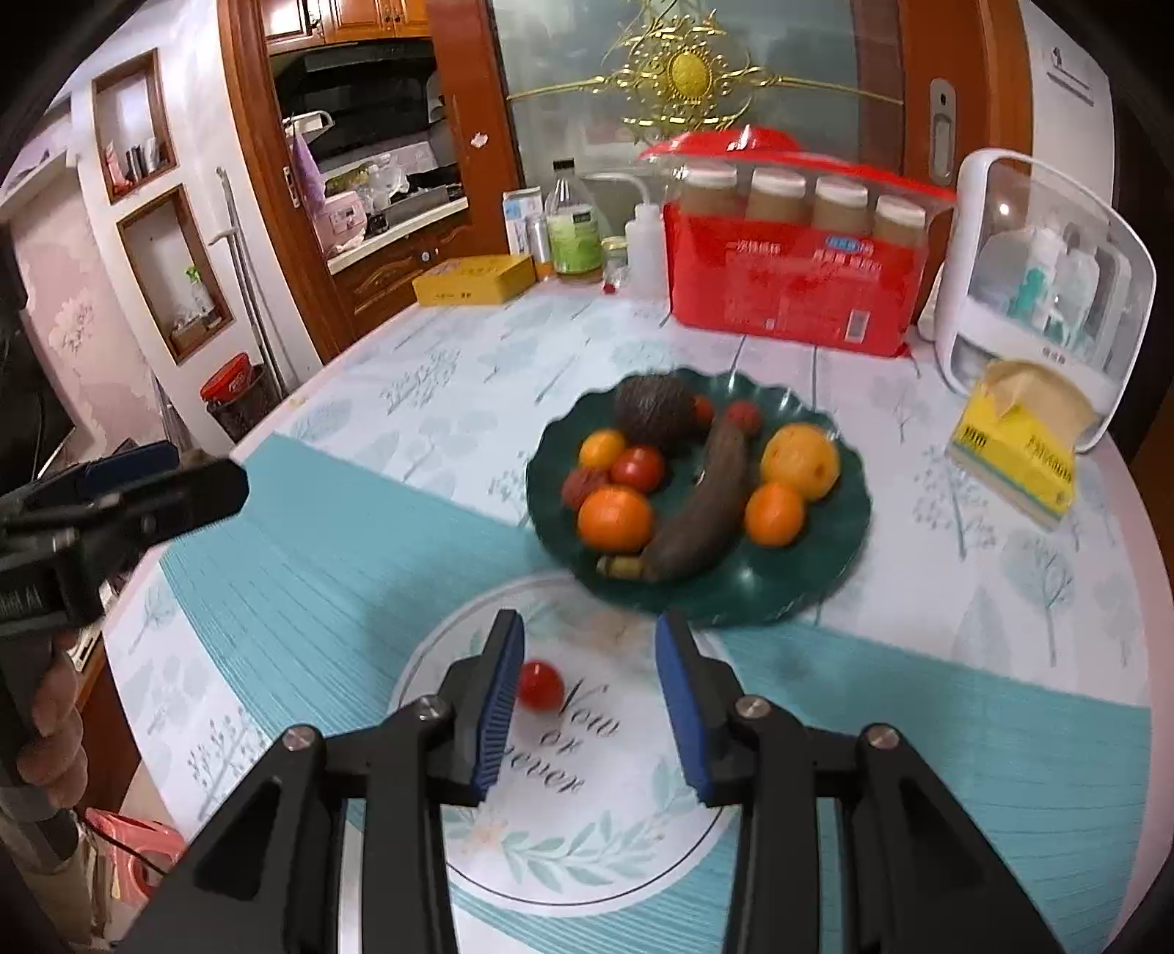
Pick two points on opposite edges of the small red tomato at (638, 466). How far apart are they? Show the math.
Real size ≈ 3.4 cm
Edges: (617, 458), (664, 476)
Size in the image = sqrt((664 - 617)^2 + (476 - 458)^2) = 50 px
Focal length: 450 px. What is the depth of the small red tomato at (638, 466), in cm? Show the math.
Distance from the camera = focal length * real size / size in the image = 450 * 3.4 / 50 = 30.6 cm
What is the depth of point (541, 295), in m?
0.601
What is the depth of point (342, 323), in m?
1.157
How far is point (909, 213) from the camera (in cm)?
28.3
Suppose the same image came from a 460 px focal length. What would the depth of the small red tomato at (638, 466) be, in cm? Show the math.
Distance from the camera = focal length * real size / size in the image = 460 * 3.4 / 50 = 31.3 cm
